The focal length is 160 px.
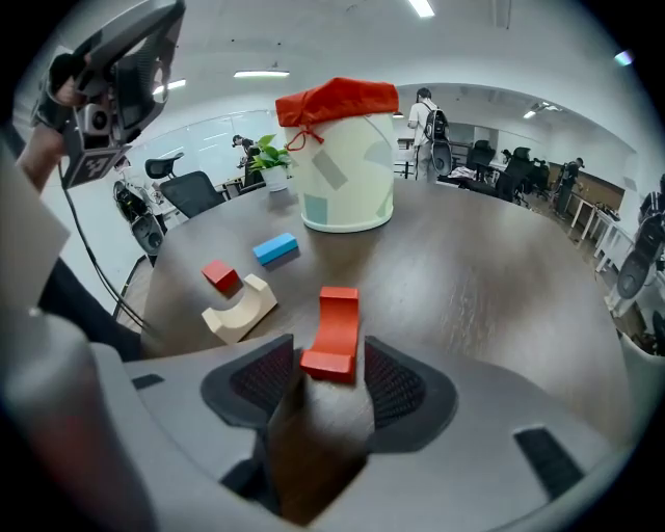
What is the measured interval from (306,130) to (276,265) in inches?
6.96

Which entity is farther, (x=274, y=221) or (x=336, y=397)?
(x=274, y=221)

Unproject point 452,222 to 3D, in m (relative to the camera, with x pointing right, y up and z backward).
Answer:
(0.220, 0.069, -0.238)

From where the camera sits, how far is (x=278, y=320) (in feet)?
0.44

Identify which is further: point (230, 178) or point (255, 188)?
point (230, 178)

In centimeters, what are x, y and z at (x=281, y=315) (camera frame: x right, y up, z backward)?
(-4.8, -5.2, -13.9)

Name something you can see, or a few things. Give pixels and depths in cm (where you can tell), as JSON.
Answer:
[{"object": "red arch", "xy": [335, 329], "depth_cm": 10.5}, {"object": "container", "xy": [346, 156], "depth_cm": 17.3}, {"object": "table", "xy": [488, 270]}]

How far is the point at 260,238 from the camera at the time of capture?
0.27 m

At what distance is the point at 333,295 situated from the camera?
0.11m

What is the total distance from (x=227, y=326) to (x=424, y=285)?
0.19 m

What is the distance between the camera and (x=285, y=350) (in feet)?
0.28

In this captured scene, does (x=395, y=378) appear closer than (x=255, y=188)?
Yes

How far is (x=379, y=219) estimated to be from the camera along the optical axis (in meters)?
0.24

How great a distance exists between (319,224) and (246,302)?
0.16 meters

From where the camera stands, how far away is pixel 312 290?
160mm

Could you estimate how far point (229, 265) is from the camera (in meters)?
0.22

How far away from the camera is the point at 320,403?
0.262 ft

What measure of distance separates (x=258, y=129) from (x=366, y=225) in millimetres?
5102
